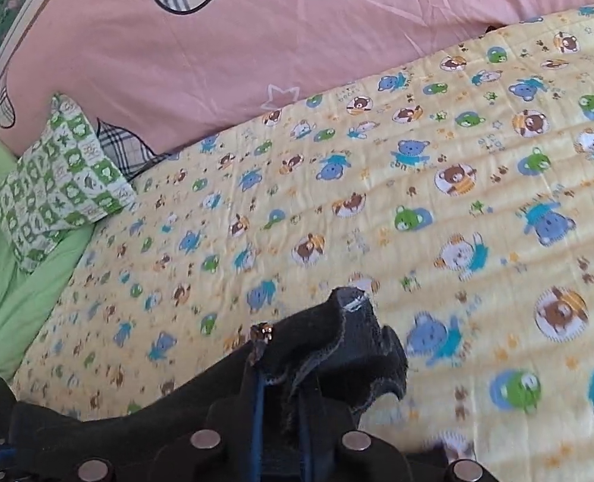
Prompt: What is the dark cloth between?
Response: The gripper's jaws

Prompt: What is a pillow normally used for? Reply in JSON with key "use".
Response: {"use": "resting the head on"}

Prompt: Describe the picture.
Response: A gripper holds a piece of dark fabric over a yellow sheet printed with cartoon animals, with a small pillow and pink bedding behind.

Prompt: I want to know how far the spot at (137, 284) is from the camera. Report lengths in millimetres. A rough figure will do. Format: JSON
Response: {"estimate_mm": 432}

